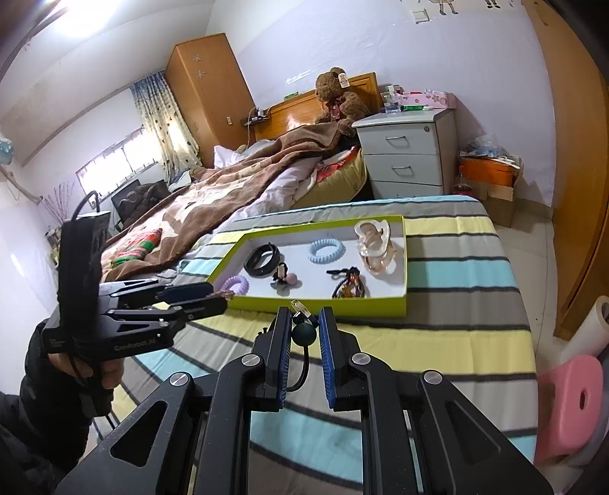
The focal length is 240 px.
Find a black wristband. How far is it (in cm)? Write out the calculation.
Pixel: (250, 263)
Opposite edges: (249, 274), (276, 247)
Apparent size = √((276 − 249)² + (274 − 247)²) = 38 px
Actual size ≈ 5.9 cm
Distance from the camera = focal length × actual size / apparent size = 240 × 5.9 / 38 = 37.3 cm
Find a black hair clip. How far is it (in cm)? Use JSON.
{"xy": [349, 288], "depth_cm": 25.9}
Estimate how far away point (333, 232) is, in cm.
36.0
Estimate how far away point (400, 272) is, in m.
0.265
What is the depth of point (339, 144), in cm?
113.6
